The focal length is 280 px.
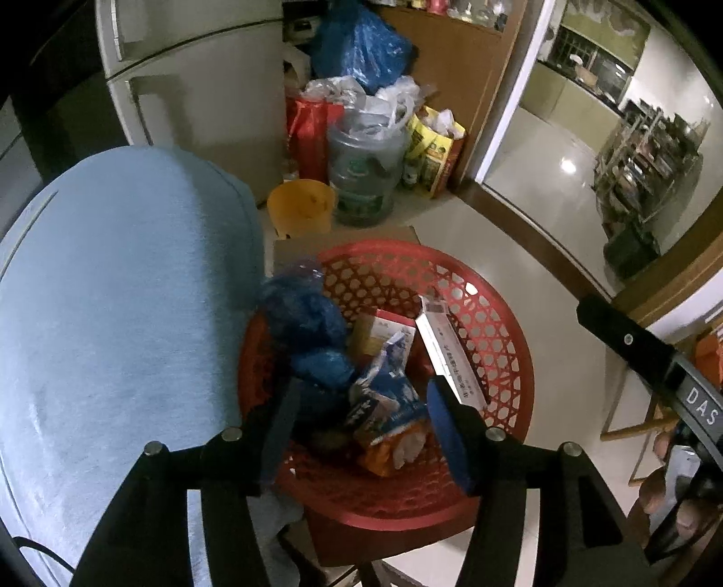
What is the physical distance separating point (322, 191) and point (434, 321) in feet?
2.155

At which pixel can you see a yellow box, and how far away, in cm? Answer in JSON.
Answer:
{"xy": [380, 334], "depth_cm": 24.6}

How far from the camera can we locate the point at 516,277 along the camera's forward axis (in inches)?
38.50

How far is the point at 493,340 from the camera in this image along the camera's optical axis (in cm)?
24.7

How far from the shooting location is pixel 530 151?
1637 mm

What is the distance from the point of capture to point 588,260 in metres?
1.117

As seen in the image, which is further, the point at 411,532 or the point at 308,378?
the point at 411,532

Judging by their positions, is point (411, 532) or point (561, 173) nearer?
point (411, 532)

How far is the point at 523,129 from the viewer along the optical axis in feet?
6.135

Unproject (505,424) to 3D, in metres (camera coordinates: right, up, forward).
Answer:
(0.124, -0.099, 0.201)

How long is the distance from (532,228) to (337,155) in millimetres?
993

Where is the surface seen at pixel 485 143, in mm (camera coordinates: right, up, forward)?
(549, 731, 969)

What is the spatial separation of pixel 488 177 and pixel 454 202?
0.410 m

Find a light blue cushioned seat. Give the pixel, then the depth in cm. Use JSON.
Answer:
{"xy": [122, 316], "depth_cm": 14.3}

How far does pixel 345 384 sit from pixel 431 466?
125mm

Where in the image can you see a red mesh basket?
[493, 334]

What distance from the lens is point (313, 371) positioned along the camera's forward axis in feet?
0.684

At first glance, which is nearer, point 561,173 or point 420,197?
point 420,197

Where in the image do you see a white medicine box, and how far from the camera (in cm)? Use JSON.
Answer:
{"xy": [452, 357], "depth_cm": 23.7}

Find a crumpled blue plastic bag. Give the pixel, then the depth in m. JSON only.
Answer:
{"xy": [307, 325], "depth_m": 0.222}

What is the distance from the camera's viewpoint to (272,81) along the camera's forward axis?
60.6 centimetres

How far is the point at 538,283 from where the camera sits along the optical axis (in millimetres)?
978
